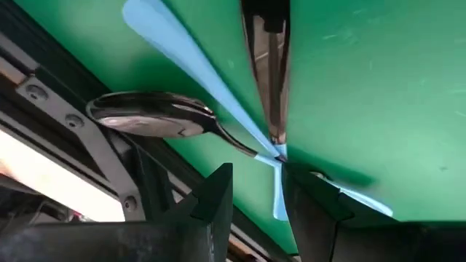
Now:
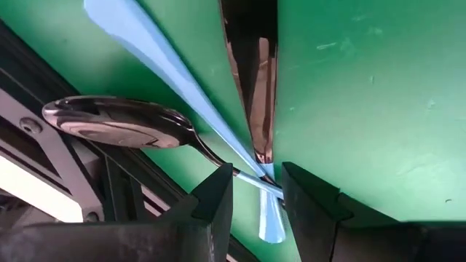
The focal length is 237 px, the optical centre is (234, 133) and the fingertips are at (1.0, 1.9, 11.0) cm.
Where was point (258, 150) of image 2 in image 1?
[273, 133]
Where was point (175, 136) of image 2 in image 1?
[199, 125]
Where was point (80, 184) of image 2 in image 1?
[118, 173]
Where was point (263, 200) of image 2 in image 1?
[277, 178]
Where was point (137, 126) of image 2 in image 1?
[166, 118]
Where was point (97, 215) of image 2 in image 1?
[134, 198]
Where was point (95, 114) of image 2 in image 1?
[131, 109]
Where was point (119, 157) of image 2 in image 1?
[146, 147]
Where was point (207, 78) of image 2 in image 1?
[226, 70]
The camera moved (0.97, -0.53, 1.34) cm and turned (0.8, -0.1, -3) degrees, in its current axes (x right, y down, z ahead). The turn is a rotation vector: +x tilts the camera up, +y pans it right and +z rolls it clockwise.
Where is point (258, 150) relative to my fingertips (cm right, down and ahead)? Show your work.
In image 1: (273, 133)
Lens distortion: small
Corrected for the turn = (273, 133) rotated by (-0.8, 0.1, 3) degrees = (273, 138)
Shift in x = 273 - 258 = 15 px
Pixels from centre = 273 - 234 = 39 px
Depth = (focal length · move right - pixels from centre · move ahead) / shift = (237 · 0.97 - 39 · 1.34) / 15 = (229.89 - 52.26) / 15 = 177.63 / 15 = 11.8 cm
Right of the camera = (x - centre x) · depth / focal length = (258 - 234) · 11.8 / 237 = 1.2 cm
Down from the camera = (y - centre y) · depth / focal length = (150 - 133) · 11.8 / 237 = 0.8 cm
Offset = (right, down, depth) - fingertips = (1.2, 0.8, 11.8) - (1.0, 1.9, 11.0) = (0.2, -1.1, 0.8) cm
Would closing now pinch that exact spot? maybe
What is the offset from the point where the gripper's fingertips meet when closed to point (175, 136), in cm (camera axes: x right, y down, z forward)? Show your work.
In image 1: (199, 125)
Lens distortion: small
Corrected for the turn = (199, 125) rotated by (-0.8, 0.1, 3) degrees = (200, 127)
Shift in x = 200 - 175 = 25 px
Pixels from centre = 200 - 234 = -34 px
Depth = (focal length · move right - pixels from centre · move ahead) / shift = (237 · 0.97 - (-34) · 1.34) / 25 = (229.89 - (-45.56)) / 25 = 275.45 / 25 = 11.0 cm
Right of the camera = (x - centre x) · depth / focal length = (175 - 234) · 11.0 / 237 = -2.7 cm
Down from the camera = (y - centre y) · depth / focal length = (136 - 133) · 11.0 / 237 = 0.1 cm
Offset = (right, down, depth) - fingertips = (-2.7, 0.1, 11.0) - (1.0, 1.9, 11.0) = (-3.7, -1.8, 0.0) cm
Would closing now pinch that exact spot? maybe
